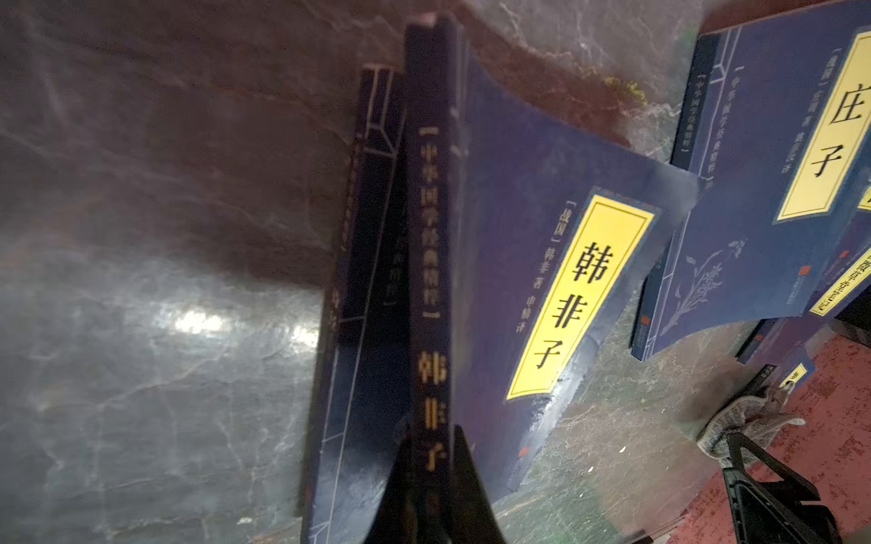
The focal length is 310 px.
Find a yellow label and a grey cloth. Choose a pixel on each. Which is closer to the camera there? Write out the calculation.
Yellow label: pixel (615, 223), depth ≈ 11.7 cm
Grey cloth: pixel (754, 416), depth ≈ 44.5 cm
Compare the depths: 11.7 < 44.5
Closer: yellow label
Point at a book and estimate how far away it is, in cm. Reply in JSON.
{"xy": [772, 127], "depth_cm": 15.9}
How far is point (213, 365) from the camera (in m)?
0.100
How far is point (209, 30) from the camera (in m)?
0.069
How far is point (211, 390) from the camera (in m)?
0.103
